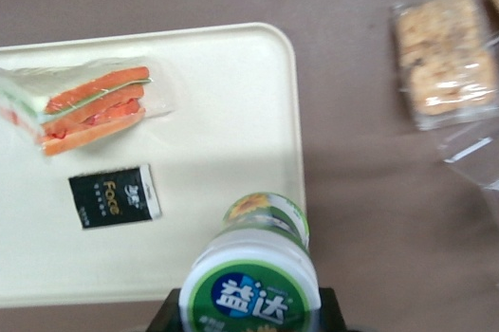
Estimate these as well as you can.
Would you say the small black packet is wider than 2.5 centimetres?
1) Yes
2) No
Answer: 1) Yes
Please tell me how long the small black packet is.
1) 12.4 centimetres
2) 20.7 centimetres
3) 7.4 centimetres
Answer: 3) 7.4 centimetres
Of the tray near (229, 143) and the sandwich, which has the smaller depth?
1) the tray
2) the sandwich
Answer: 2) the sandwich
Depth to the small black packet, please.
1) 17.8 centimetres
2) 34.3 centimetres
3) 66.1 centimetres
Answer: 2) 34.3 centimetres
